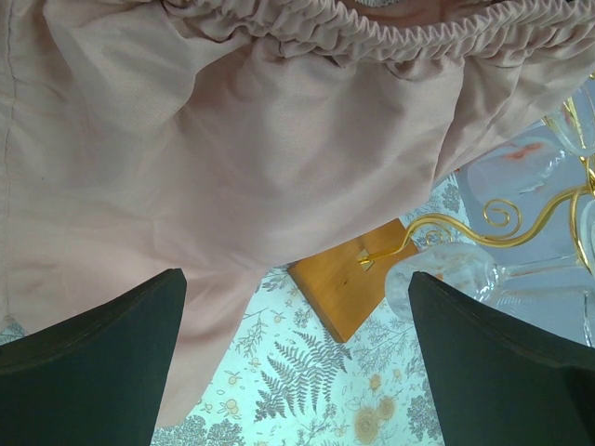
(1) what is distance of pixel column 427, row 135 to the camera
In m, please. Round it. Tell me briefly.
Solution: The depth is 0.18 metres.
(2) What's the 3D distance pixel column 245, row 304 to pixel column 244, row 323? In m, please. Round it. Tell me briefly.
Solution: I'd say 0.02 metres.
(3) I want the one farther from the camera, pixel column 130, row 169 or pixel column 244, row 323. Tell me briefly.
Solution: It would be pixel column 244, row 323.
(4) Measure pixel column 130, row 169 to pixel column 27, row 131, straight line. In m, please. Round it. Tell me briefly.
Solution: Around 0.05 metres, point to point.
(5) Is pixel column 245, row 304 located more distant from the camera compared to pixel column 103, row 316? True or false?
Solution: True
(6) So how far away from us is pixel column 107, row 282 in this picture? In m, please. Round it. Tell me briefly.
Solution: It's about 0.33 metres away.
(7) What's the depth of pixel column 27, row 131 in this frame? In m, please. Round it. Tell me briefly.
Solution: Pixel column 27, row 131 sits about 0.18 metres away.
